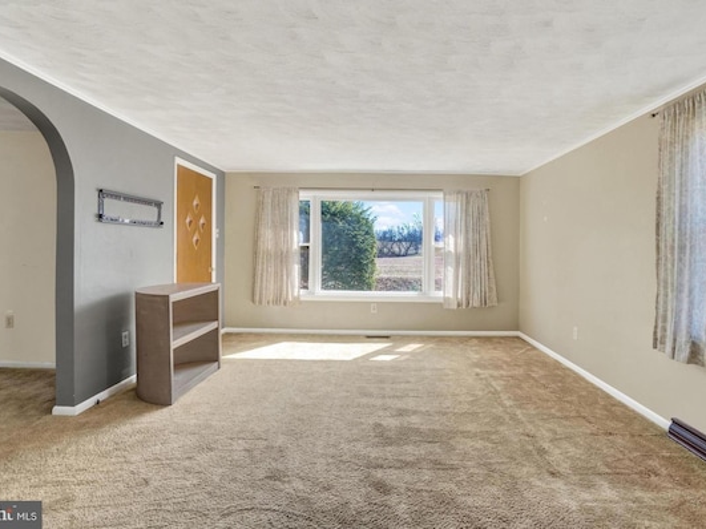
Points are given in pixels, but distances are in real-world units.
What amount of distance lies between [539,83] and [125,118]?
3259 millimetres

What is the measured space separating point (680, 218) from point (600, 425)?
148 cm

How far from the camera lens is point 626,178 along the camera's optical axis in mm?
2837

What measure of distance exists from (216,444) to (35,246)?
2.96m

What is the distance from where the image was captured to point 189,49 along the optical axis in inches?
82.8

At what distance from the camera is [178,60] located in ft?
7.34

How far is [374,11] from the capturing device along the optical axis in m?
1.67

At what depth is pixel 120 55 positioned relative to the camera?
7.26ft

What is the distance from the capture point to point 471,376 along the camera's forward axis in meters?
3.51

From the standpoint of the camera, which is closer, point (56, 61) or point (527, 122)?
point (56, 61)

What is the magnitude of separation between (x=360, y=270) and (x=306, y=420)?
301 centimetres

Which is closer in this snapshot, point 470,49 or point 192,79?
point 470,49

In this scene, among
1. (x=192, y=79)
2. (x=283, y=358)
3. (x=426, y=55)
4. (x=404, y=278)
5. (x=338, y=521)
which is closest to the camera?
(x=338, y=521)

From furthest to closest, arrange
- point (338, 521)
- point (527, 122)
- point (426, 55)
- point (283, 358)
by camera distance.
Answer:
point (283, 358), point (527, 122), point (426, 55), point (338, 521)

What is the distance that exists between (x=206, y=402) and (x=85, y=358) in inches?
36.1

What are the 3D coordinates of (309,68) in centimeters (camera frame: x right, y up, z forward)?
(-25, 117, 225)

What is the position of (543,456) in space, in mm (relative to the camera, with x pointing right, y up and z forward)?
(1132, -1138, 2125)

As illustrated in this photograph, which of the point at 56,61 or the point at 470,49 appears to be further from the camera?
the point at 56,61

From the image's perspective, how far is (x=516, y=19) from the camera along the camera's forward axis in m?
1.66

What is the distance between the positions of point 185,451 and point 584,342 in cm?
348

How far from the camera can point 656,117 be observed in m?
2.51

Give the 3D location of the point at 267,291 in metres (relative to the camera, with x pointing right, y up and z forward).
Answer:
(-1.17, -0.38, 5.33)

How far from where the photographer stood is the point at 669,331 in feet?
7.47
